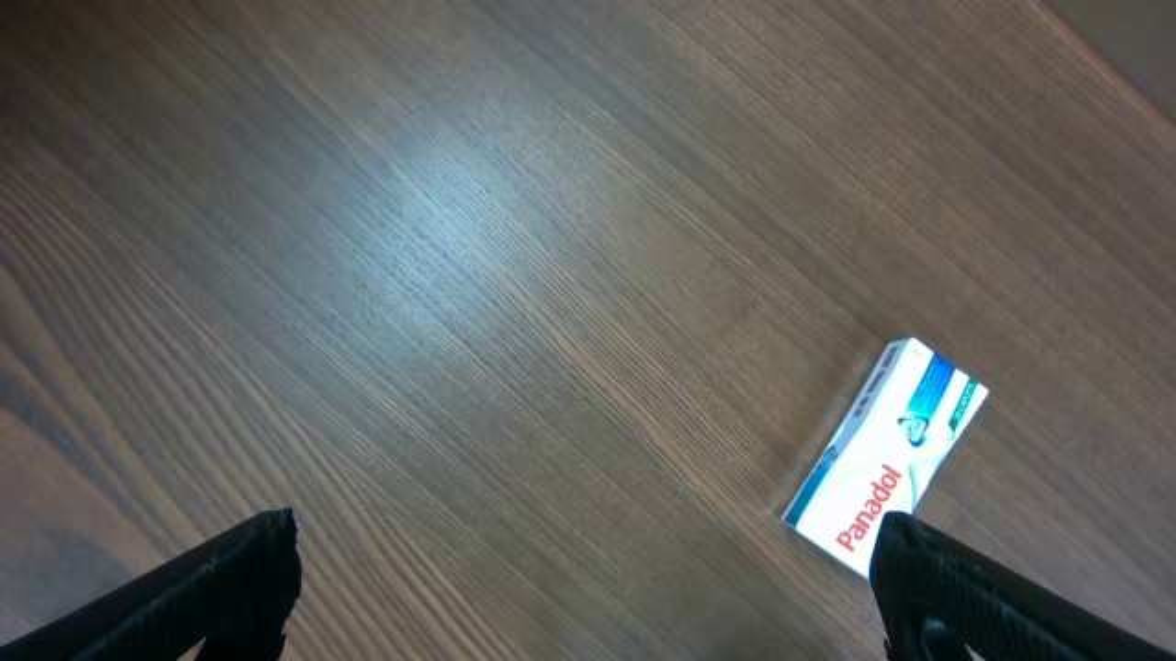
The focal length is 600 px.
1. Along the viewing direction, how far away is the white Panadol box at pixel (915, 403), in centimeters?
30.9
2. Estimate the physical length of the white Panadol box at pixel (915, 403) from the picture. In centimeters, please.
11.9
